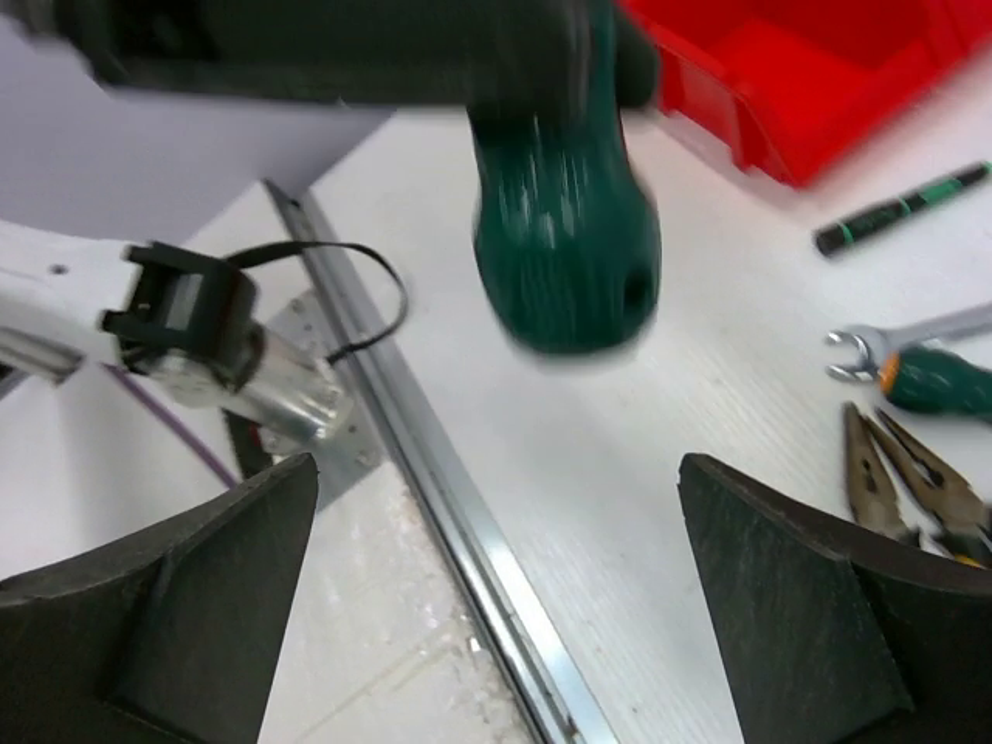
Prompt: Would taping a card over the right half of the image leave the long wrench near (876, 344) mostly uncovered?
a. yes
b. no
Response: b.

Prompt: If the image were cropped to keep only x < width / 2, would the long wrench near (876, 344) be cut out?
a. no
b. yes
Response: b.

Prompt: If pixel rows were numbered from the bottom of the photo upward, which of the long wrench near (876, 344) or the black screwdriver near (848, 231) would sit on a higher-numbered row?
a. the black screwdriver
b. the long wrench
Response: a.

